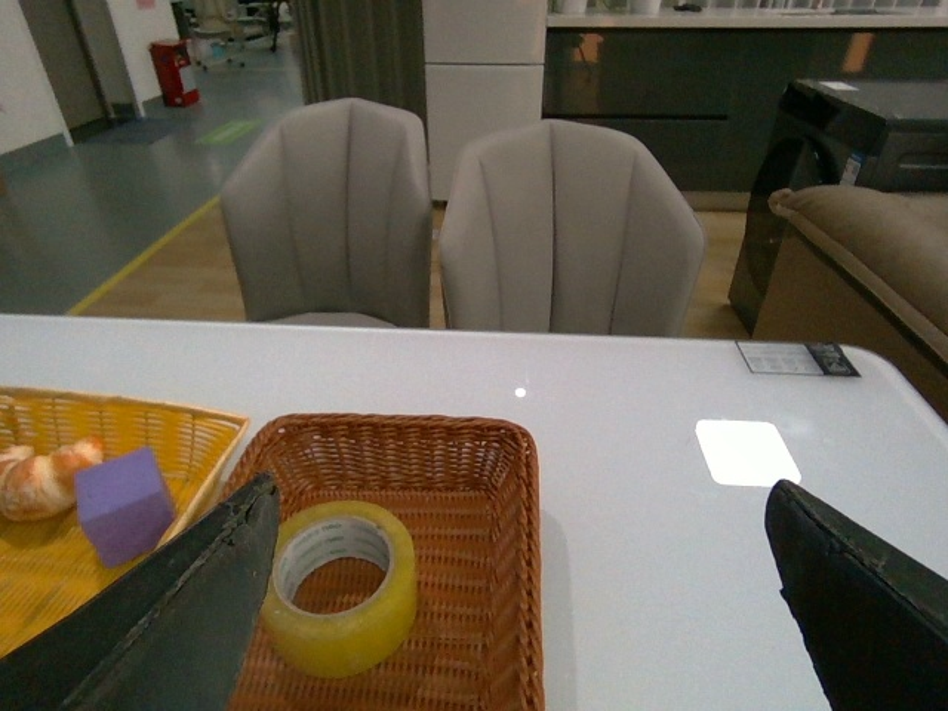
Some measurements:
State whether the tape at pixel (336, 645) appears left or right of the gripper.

left

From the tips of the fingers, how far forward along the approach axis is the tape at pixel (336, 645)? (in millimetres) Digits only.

153

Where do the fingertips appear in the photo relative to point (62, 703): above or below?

above

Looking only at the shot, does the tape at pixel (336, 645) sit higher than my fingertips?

no

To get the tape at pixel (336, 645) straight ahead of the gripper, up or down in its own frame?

down

